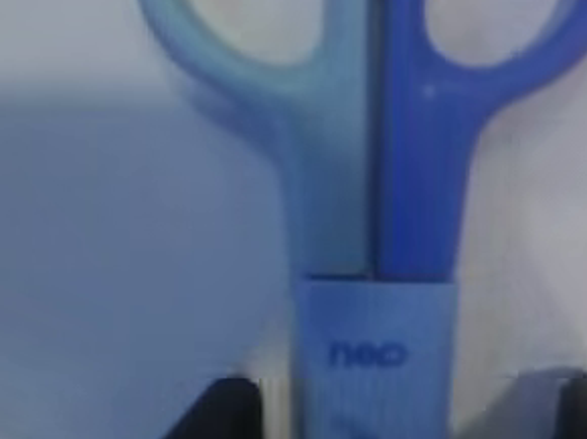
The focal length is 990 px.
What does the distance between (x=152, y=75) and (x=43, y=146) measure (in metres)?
0.01

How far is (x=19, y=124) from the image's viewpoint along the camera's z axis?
119 mm

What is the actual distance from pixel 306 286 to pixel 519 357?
2.9 centimetres

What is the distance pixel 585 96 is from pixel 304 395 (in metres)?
0.05

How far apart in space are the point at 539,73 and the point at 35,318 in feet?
0.22

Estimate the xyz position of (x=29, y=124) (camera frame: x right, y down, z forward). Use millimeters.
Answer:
(-30, -11, 119)

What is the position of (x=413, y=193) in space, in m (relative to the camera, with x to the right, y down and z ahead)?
(0.013, -0.003, 0.110)

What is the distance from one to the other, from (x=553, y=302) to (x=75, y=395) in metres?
0.06

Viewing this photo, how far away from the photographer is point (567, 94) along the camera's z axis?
0.372 ft

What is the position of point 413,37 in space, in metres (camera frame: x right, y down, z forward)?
(0.013, -0.020, 0.108)

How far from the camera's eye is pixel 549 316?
0.12m

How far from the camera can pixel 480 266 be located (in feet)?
0.39

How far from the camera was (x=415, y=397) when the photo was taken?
115mm

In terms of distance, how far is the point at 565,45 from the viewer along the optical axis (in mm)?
106

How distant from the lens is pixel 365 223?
0.11m

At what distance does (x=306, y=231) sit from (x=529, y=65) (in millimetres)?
31

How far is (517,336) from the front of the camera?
12.1cm

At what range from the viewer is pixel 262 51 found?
11.5cm
